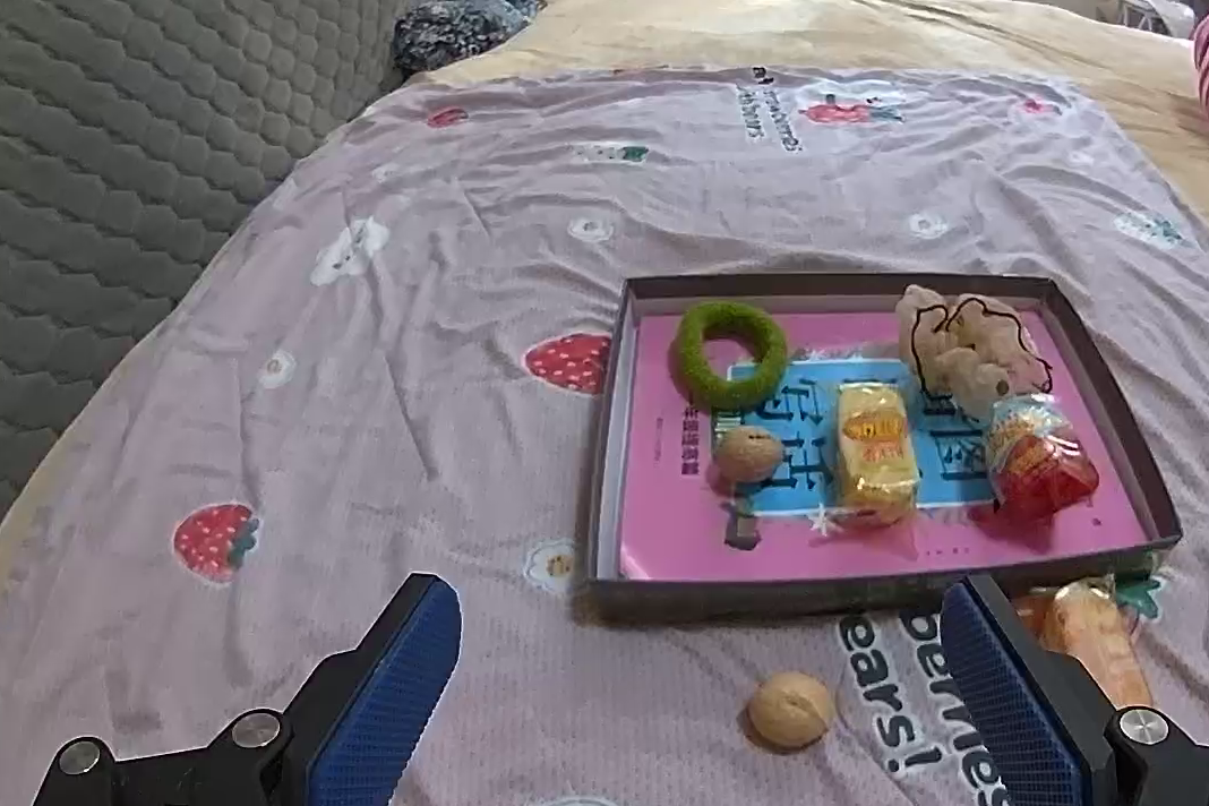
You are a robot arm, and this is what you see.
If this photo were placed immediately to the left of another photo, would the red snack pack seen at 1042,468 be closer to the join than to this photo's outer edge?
Yes.

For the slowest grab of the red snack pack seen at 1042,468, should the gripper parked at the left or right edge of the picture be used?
Left.

